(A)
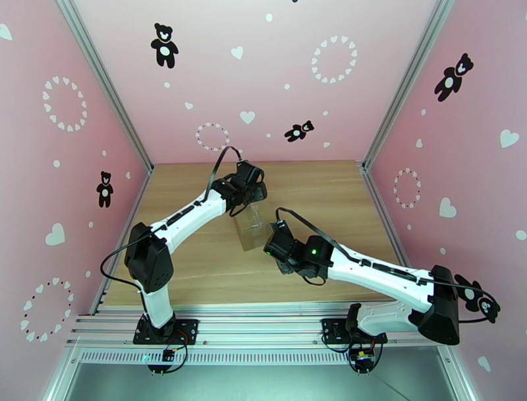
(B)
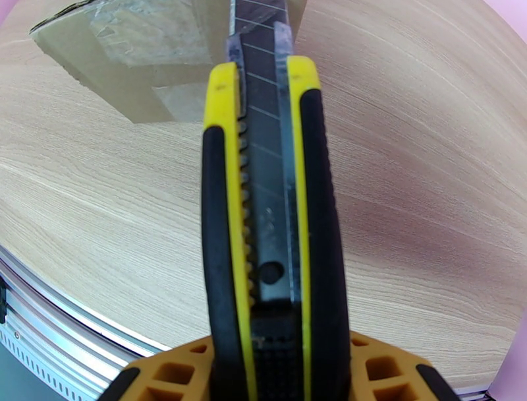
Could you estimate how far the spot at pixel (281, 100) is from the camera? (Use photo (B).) 2.6 inches
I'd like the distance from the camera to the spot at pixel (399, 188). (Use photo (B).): 9.8 inches
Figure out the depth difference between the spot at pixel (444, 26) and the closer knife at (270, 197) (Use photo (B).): 7.9 inches
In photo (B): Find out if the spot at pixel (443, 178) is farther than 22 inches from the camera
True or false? false
